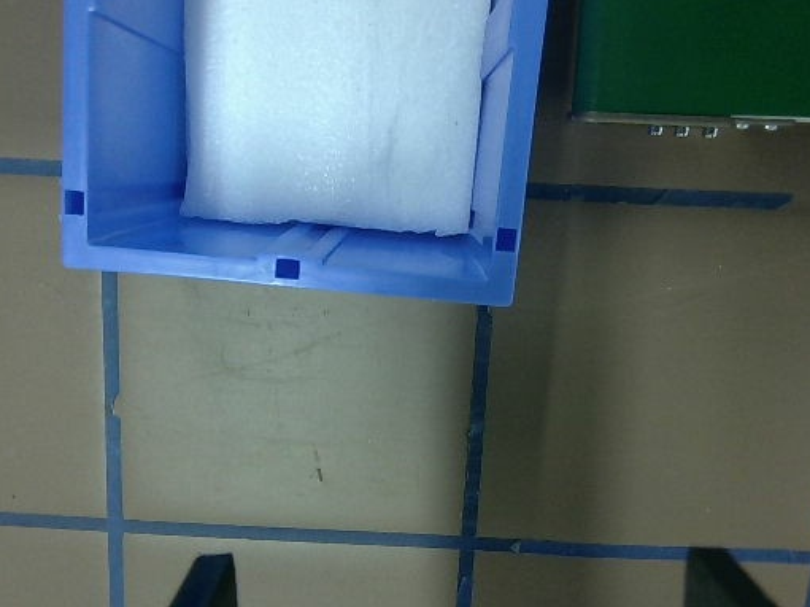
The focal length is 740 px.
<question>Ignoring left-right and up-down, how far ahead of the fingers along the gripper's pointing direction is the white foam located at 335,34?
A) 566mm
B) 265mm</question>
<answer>B</answer>
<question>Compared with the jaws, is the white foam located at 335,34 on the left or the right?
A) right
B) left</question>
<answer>B</answer>
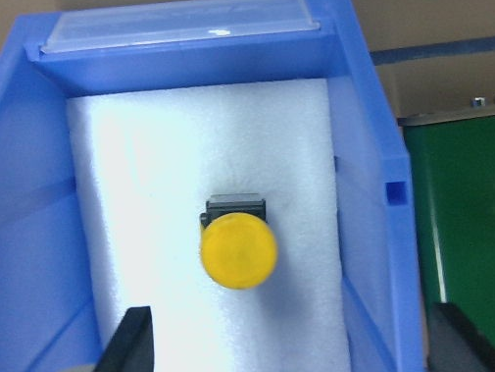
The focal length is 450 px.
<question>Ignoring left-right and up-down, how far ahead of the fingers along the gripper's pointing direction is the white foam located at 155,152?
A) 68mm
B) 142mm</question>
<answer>B</answer>
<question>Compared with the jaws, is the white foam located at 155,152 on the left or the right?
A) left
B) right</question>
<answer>A</answer>
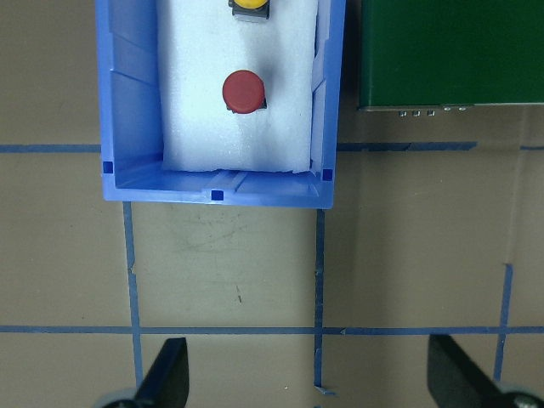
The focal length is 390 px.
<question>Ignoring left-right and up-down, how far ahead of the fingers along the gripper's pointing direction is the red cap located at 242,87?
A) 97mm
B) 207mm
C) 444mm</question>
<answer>B</answer>
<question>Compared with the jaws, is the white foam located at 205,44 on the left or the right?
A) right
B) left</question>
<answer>B</answer>
